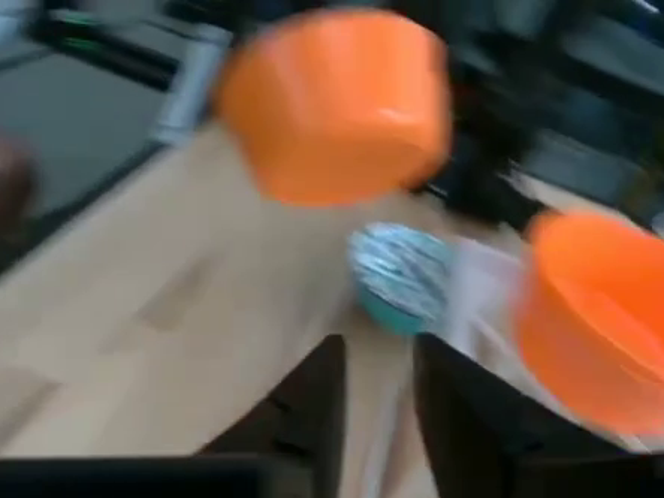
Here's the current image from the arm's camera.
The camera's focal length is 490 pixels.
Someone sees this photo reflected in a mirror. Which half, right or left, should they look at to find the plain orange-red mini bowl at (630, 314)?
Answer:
Left.
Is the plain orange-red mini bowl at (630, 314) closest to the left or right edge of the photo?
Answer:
Right.
